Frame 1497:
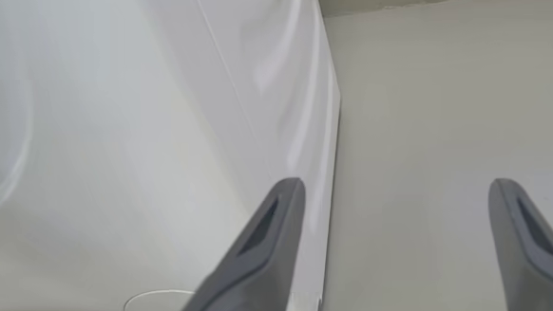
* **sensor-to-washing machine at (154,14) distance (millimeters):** 238
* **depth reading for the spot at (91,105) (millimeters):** 283
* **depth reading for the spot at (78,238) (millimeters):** 377
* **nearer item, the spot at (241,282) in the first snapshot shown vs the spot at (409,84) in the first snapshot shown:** spot at (241,282) in the first snapshot shown
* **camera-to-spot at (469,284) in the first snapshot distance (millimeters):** 457
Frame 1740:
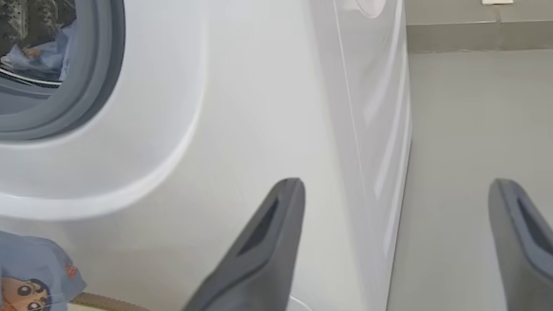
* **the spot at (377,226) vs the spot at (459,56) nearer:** spot at (377,226)
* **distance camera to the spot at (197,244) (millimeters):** 434
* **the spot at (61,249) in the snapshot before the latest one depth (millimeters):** 390
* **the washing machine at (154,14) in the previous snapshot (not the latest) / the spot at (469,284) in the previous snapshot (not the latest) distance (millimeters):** 392
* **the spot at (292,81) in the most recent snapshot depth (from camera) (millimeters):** 292
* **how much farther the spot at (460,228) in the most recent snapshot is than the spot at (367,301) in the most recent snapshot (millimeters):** 162
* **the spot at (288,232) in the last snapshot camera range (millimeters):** 91
